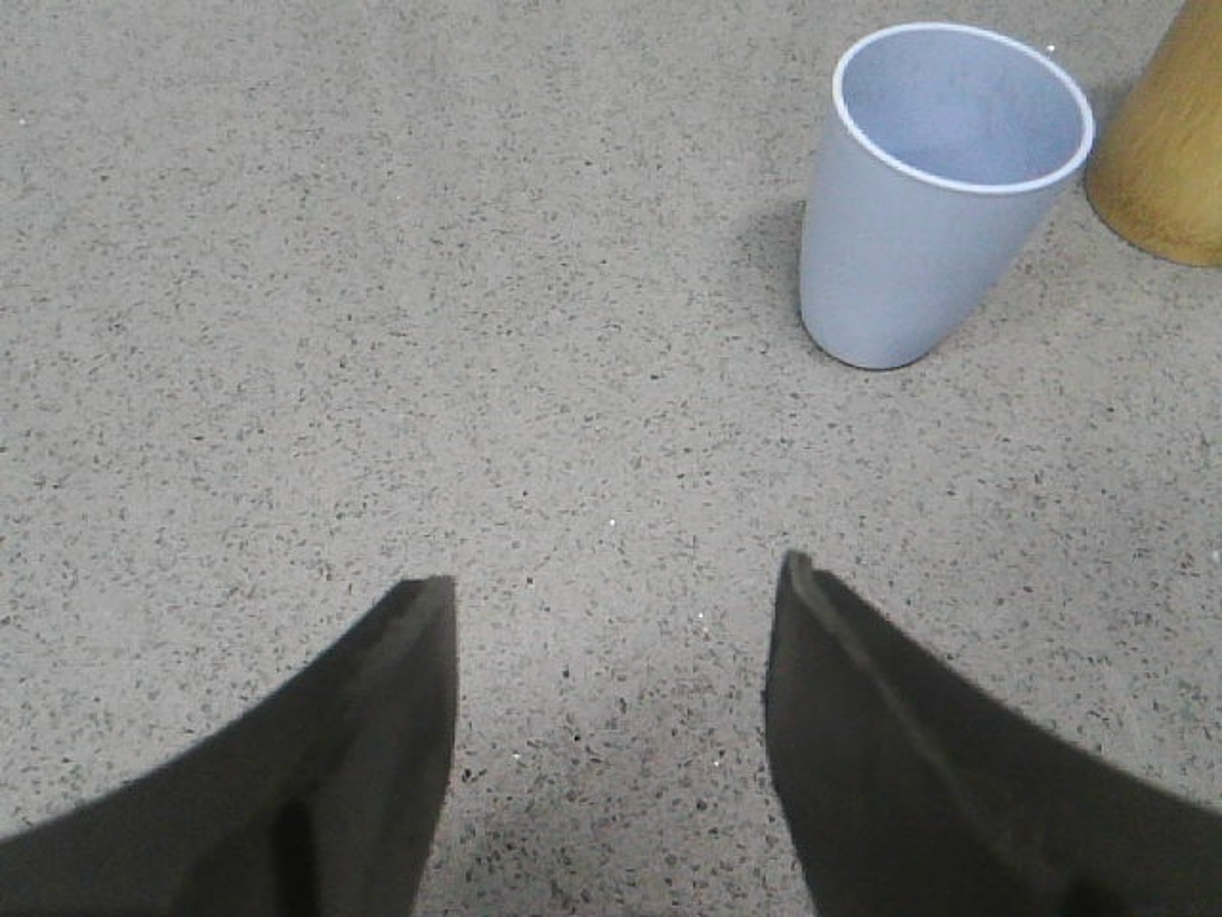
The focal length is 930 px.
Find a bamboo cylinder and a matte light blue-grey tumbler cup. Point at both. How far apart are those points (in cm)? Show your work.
Bamboo cylinder: pixel (1156, 167), depth: about 37.9 cm
Matte light blue-grey tumbler cup: pixel (957, 134), depth: about 33.3 cm
Offset across the image: about 9.6 cm
Depth offset = 37.9 - 33.3 = 4.6 cm
Total distance = sqrt(offset across the image^2 + depth offset^2) = sqrt(9.6^2 + 4.6^2) = 10.6 cm
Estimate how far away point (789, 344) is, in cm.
36.5
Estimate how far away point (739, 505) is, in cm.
32.6
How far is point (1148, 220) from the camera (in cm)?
39.2
